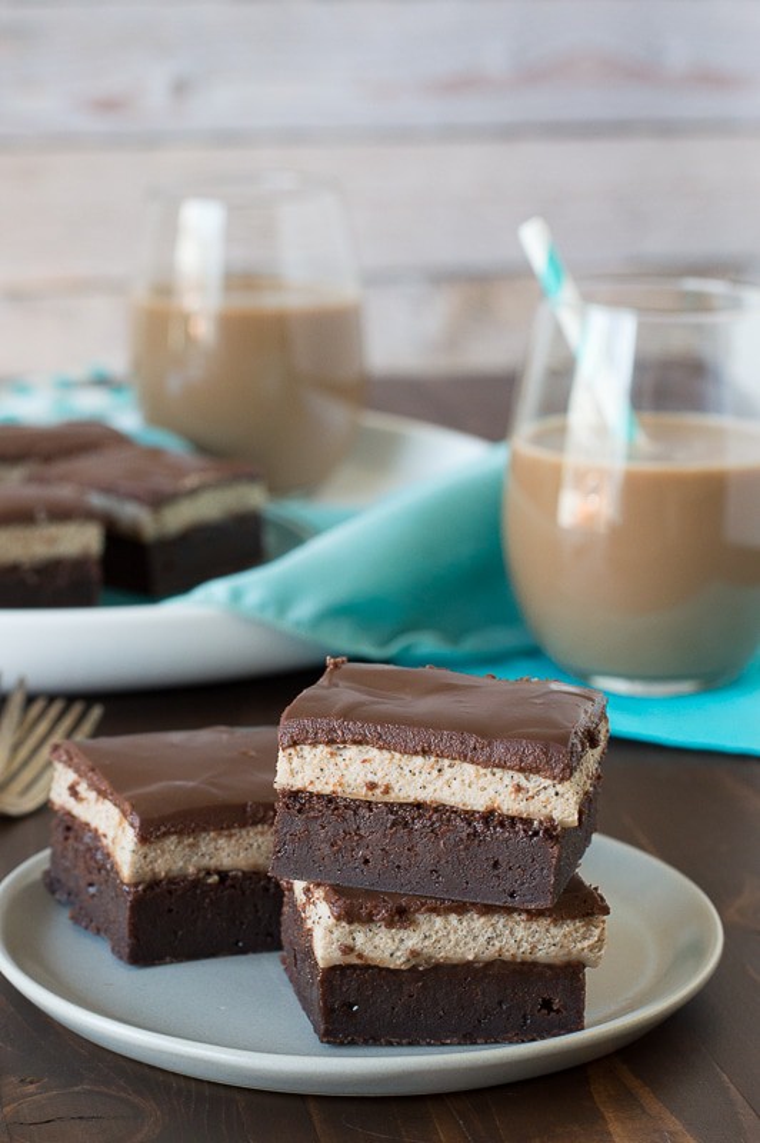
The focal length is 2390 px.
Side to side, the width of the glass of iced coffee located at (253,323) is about 9.4 cm.
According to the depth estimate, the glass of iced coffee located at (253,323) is 97.0 cm from the camera.
